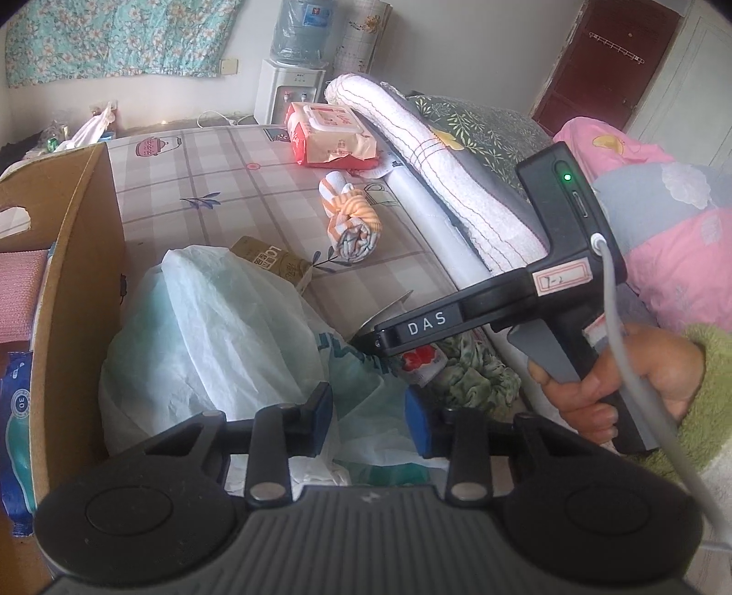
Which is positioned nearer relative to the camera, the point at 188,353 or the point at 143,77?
the point at 188,353

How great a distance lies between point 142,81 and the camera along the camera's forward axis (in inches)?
43.57

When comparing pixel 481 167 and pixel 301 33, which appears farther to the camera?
pixel 301 33

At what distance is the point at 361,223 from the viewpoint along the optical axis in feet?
1.07

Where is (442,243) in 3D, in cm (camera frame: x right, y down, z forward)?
(8.9, -8.4, 40.8)

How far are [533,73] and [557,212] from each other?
9.470ft

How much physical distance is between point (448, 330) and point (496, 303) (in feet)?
0.09

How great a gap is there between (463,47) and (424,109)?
6.114 ft

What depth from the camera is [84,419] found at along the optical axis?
119 millimetres

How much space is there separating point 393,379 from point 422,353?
0.198 feet

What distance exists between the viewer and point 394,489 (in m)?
0.06

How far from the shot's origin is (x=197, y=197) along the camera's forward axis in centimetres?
35.9

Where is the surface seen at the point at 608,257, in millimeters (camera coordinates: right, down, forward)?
(109, -25, 128)

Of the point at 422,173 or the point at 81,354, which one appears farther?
the point at 422,173

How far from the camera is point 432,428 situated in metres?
0.10

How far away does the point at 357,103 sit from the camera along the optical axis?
52.3 centimetres

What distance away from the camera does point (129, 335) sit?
16.2cm

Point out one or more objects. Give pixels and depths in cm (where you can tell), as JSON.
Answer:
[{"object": "pale green plastic bag", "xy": [206, 330], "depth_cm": 14.3}, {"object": "green scrunchie", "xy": [476, 371], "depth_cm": 26.5}, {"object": "green sleeve", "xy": [705, 398]}, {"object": "long rolled white quilt", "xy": [439, 170], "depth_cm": 42.0}]
